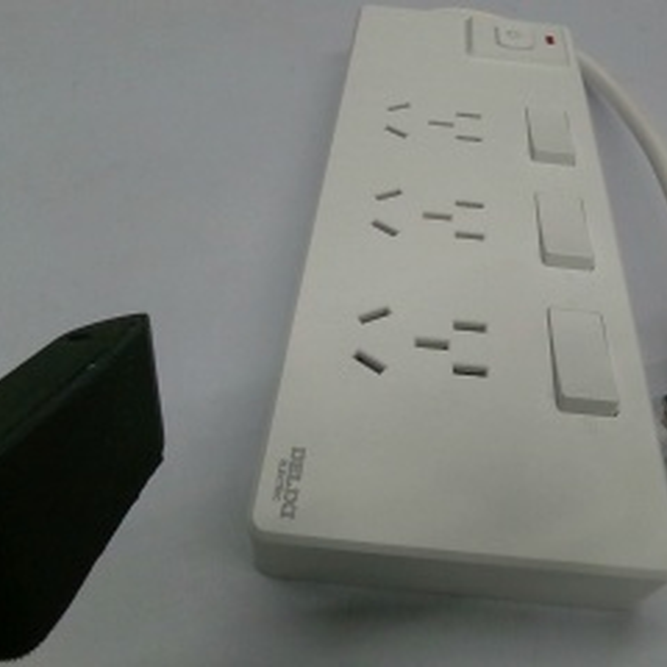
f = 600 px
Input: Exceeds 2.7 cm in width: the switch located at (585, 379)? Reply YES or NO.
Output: NO
